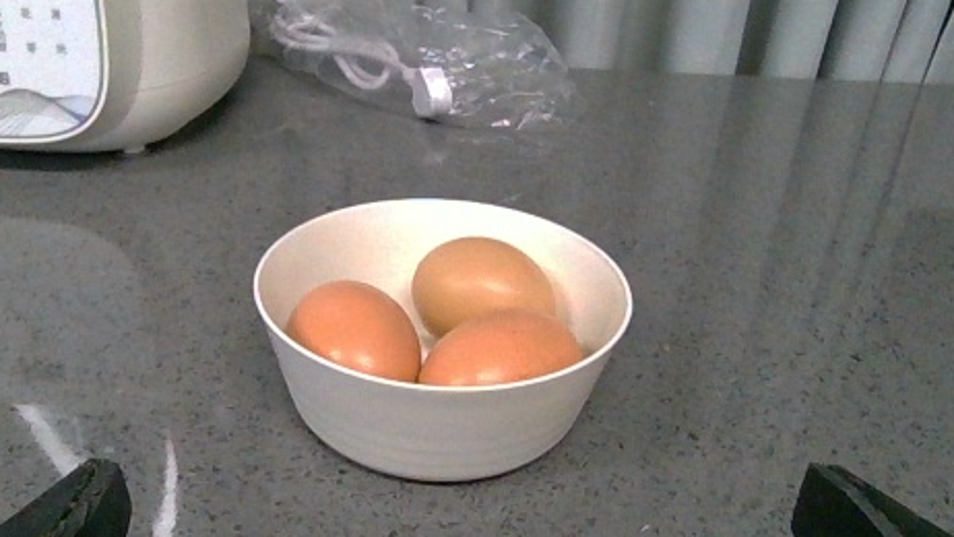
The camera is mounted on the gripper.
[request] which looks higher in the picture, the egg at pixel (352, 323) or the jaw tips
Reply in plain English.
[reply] In the picture, the egg at pixel (352, 323) appears higher than the jaw tips.
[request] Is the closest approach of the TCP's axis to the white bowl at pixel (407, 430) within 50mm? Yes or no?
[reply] No.
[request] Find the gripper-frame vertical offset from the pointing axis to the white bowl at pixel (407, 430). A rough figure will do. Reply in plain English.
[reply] The gripper's vertical error to the white bowl at pixel (407, 430), expressed in its own frame, is 76mm down.
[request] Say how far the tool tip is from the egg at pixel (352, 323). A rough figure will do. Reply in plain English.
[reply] From the end effector fingertips to the egg at pixel (352, 323) it is 152mm.
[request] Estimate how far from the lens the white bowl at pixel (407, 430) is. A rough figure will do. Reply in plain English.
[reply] The distance between the lens and the white bowl at pixel (407, 430) is 229mm.
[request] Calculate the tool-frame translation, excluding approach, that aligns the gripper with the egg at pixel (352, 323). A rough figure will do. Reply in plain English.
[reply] The alignment correction needed for the egg at pixel (352, 323) in the gripper's own frame is 17mm left and 61mm down.
